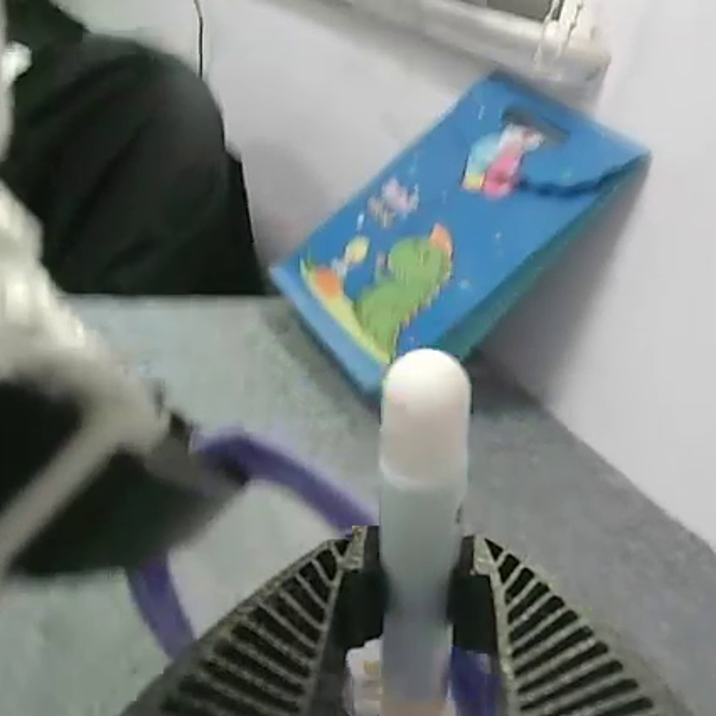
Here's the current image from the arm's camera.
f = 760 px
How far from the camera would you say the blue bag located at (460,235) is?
Roughly 55.5 centimeters.
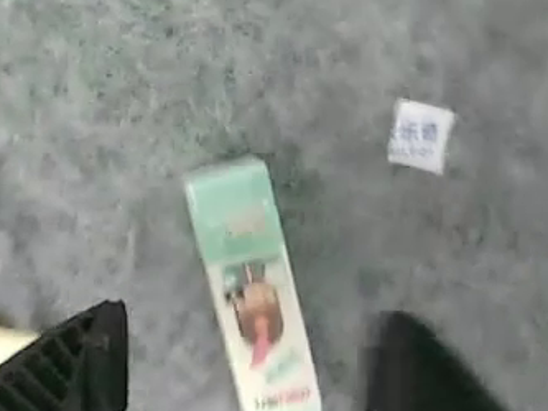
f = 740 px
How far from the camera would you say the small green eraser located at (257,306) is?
Roughly 16.0 centimeters.
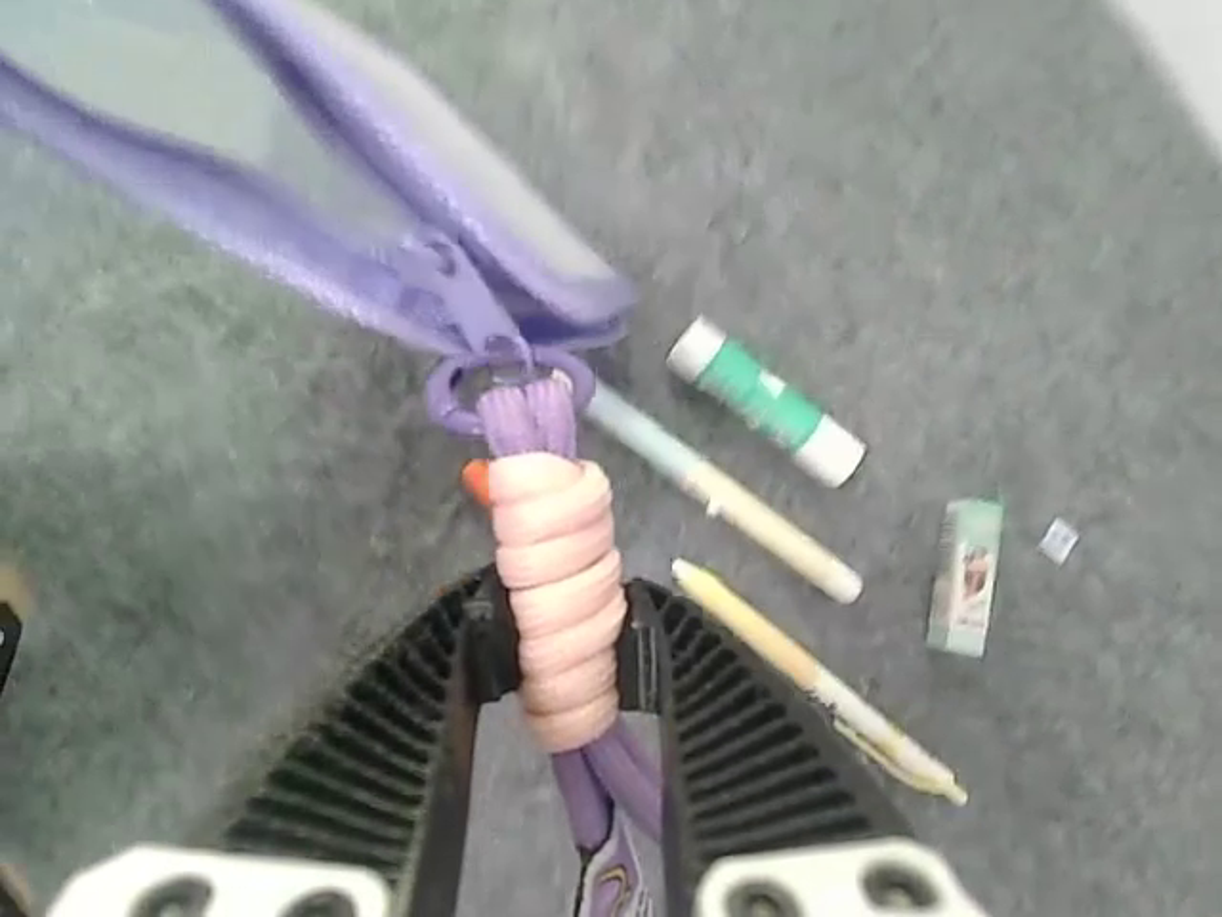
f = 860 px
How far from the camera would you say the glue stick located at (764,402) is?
Roughly 33.8 centimeters.
